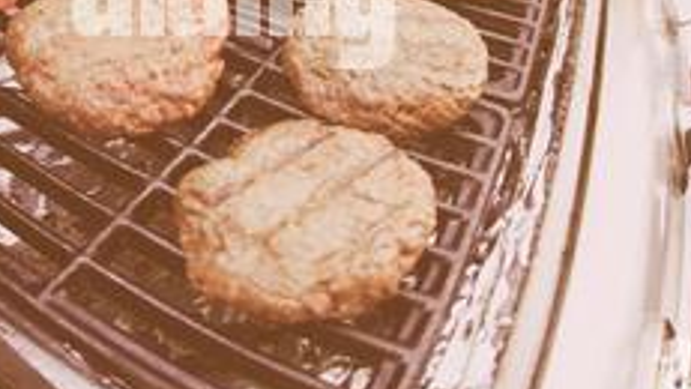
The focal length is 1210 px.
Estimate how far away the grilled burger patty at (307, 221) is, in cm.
54.1
